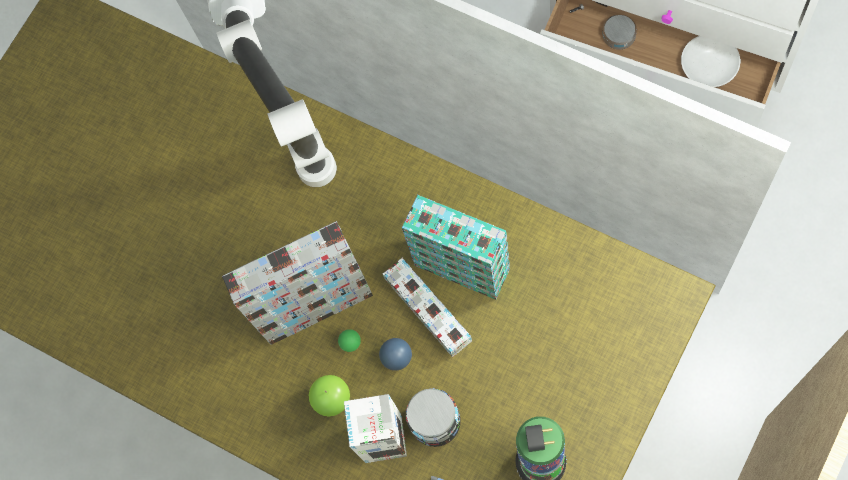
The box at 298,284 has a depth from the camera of 2.10 metres.
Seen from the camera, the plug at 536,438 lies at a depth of 1.95 metres.
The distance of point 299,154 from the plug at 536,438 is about 0.66 metres.
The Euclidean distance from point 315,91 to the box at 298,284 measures 1.21 metres.
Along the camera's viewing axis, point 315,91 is 3.22 metres out.
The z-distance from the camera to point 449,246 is 2.11 metres.
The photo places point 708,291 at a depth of 2.27 metres.
